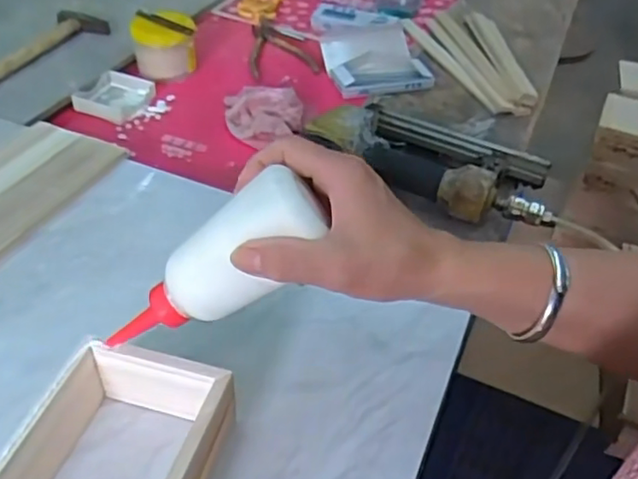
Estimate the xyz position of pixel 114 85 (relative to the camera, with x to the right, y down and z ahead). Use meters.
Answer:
(-0.259, -0.195, 0.783)

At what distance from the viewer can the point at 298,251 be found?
0.34 meters

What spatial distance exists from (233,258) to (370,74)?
53.0 cm

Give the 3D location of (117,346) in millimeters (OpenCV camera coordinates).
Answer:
(-127, 68, 392)

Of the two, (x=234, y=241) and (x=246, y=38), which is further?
(x=246, y=38)

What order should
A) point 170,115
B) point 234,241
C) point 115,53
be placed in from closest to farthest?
point 234,241, point 170,115, point 115,53

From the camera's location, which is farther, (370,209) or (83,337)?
(83,337)

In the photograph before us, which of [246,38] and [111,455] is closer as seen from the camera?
[111,455]

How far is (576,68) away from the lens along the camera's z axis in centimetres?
246.6

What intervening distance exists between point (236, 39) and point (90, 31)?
20.1 centimetres

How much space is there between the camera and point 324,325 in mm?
490

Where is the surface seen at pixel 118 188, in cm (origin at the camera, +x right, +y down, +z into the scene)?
(-19.2, -4.9, 59.2)

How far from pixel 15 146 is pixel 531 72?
66.1cm

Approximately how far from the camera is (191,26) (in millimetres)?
793

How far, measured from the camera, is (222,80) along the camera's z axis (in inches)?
31.89

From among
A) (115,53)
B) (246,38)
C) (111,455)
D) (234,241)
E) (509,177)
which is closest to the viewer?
(234,241)

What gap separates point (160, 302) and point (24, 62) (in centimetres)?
53.9

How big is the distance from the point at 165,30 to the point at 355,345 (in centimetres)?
50.1

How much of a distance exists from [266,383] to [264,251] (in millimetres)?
146

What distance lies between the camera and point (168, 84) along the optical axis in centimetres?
78.8

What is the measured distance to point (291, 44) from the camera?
880mm

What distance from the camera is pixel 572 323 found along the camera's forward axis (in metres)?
0.36

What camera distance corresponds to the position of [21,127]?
0.66m
